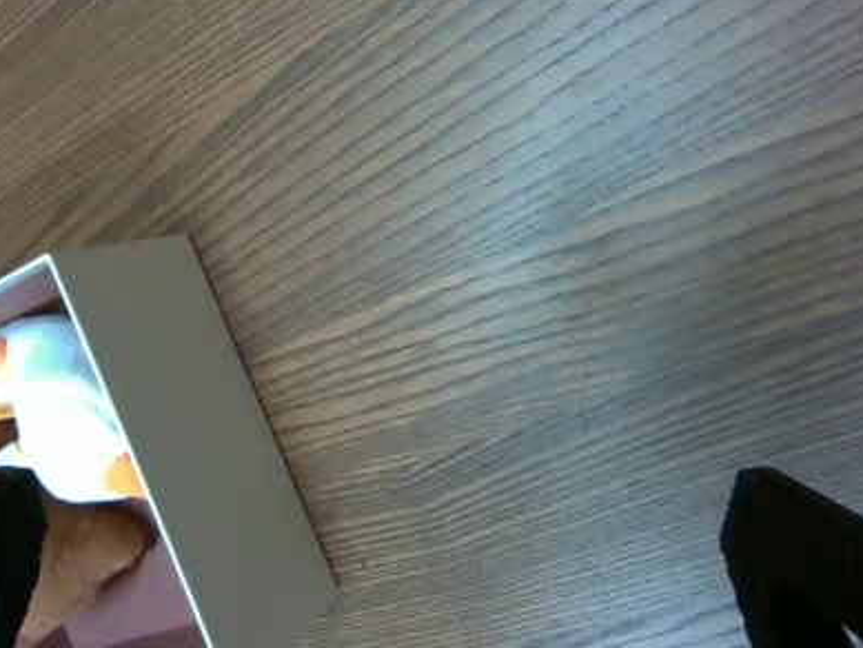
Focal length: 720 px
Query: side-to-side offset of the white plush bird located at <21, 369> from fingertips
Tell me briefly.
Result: 6.6in to the left.
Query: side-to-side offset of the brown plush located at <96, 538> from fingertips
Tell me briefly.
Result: 5.5in to the left.
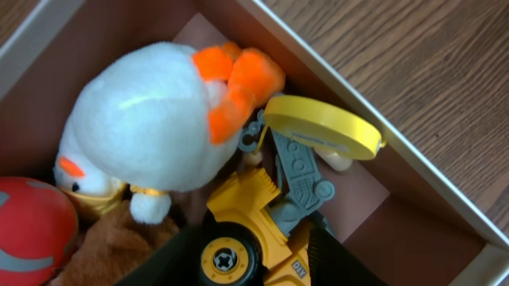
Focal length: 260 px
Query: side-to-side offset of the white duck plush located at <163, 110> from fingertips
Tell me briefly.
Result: 1.5in to the left.
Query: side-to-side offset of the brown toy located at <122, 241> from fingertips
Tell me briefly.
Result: 2.5in to the left.
